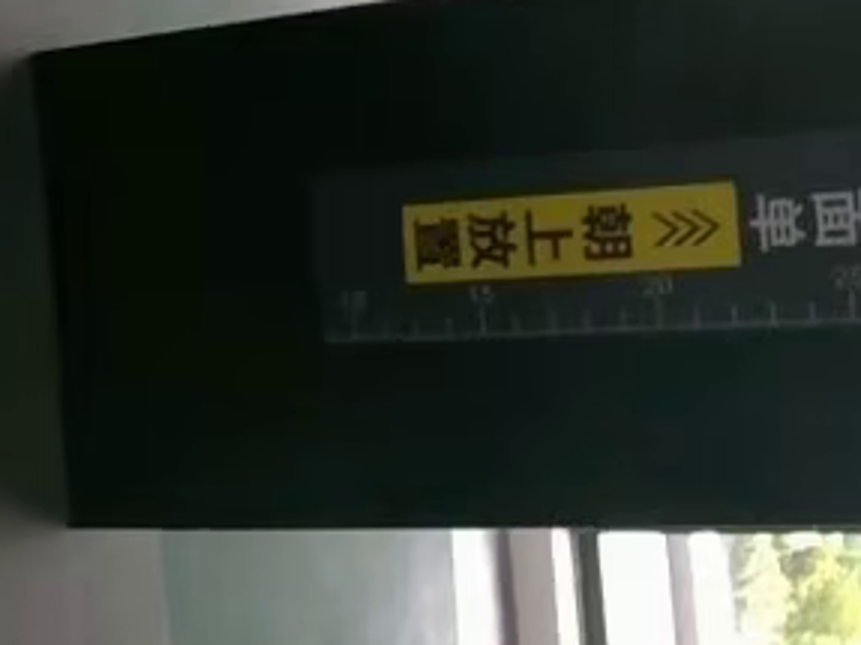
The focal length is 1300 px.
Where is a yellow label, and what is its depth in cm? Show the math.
Position in the image: (622, 229)
Edges: (402, 244), (738, 224)
Apparent size = sqrt((738 - 402)^2 + (244 - 224)^2) = 337 px
True size: about 8.9 cm
Depth = focal length * true size / apparent size = 1300 * 8.9 / 337 = 34.3 cm
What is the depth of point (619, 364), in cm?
32.6
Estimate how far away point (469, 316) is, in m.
0.338
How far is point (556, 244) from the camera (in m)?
0.331
